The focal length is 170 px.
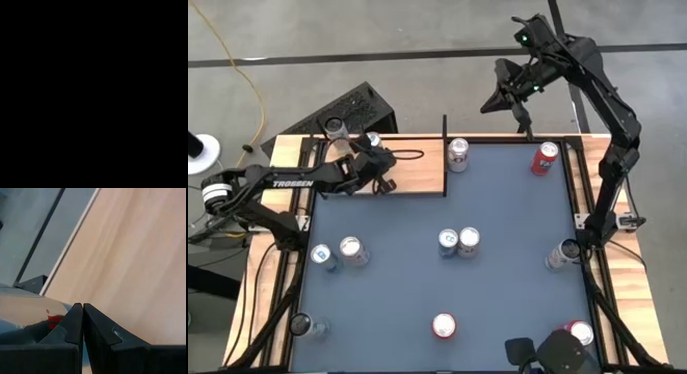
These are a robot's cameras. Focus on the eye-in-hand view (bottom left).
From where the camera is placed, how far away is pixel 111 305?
16.5 cm

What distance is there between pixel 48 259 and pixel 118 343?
61.36 inches

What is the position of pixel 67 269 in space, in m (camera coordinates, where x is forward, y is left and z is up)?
(0.207, 0.032, 0.014)

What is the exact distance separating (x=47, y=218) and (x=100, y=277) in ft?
5.773

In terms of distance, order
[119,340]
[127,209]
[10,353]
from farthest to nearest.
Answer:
[127,209] → [119,340] → [10,353]

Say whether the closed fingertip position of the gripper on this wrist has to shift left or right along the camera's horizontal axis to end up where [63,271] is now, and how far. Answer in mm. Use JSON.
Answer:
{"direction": "left", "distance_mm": 30}

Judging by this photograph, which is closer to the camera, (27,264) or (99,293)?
(99,293)

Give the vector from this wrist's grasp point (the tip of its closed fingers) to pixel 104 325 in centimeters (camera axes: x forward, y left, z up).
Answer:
(-3.4, -1.2, 0.1)

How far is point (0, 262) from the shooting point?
1.994m

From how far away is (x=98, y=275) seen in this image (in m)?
0.184

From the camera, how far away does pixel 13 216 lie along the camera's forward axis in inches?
85.85

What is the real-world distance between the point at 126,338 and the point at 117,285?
0.349ft

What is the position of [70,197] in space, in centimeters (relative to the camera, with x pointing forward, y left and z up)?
(165.2, 22.6, 83.1)

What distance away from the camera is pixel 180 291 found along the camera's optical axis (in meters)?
0.143

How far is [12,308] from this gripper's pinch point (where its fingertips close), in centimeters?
4.4

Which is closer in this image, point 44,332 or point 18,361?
point 18,361

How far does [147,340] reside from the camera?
142 mm

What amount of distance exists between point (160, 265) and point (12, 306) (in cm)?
12.8

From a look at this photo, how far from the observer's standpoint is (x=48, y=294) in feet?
0.687

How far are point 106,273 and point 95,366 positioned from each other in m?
0.114

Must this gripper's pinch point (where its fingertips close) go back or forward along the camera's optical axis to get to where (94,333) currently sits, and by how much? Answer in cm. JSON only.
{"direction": "back", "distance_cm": 3.3}

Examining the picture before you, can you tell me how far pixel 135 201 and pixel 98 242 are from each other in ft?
0.190

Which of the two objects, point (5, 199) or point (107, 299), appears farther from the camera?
point (5, 199)

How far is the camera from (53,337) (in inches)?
2.43

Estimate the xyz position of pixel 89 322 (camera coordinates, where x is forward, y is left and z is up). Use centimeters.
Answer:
(8.4, 0.2, -2.1)

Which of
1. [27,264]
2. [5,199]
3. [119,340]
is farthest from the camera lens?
[5,199]

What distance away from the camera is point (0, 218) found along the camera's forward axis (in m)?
2.403
